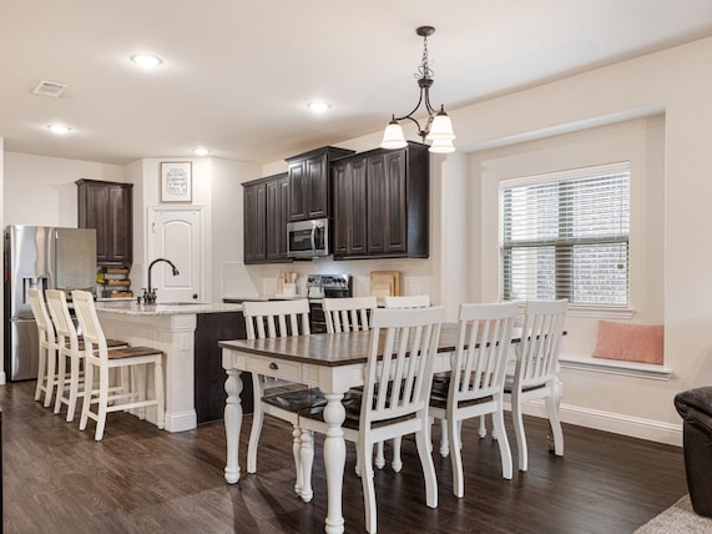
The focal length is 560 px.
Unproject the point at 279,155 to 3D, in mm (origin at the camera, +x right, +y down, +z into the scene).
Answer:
(-971, -1423, 7155)

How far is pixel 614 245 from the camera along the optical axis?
444 cm

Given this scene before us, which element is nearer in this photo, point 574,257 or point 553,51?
point 553,51

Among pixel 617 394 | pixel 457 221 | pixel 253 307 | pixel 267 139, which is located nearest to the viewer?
pixel 253 307

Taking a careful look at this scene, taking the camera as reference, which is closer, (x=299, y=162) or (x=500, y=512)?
(x=500, y=512)

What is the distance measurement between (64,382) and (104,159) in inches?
136

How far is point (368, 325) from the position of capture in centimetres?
419

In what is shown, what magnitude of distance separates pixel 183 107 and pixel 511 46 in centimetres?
291

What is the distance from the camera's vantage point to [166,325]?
13.8ft

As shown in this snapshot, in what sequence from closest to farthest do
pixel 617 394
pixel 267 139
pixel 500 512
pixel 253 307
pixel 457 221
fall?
1. pixel 500 512
2. pixel 253 307
3. pixel 617 394
4. pixel 457 221
5. pixel 267 139

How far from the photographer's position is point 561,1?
124 inches

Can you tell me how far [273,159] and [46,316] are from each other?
349 centimetres

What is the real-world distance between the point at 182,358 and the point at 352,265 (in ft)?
8.34

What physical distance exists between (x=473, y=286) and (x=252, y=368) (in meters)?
3.00

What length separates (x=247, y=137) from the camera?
6220 millimetres

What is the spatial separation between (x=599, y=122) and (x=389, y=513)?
329 cm

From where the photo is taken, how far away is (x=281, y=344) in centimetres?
301

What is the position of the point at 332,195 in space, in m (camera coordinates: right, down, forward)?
(-0.25, -0.76, 5.97)

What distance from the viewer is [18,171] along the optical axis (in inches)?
269

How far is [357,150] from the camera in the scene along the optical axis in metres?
6.13

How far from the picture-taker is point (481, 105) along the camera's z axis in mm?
4952

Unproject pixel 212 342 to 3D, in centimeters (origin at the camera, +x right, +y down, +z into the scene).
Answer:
(-112, 59, 438)

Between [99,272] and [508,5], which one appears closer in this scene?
[508,5]
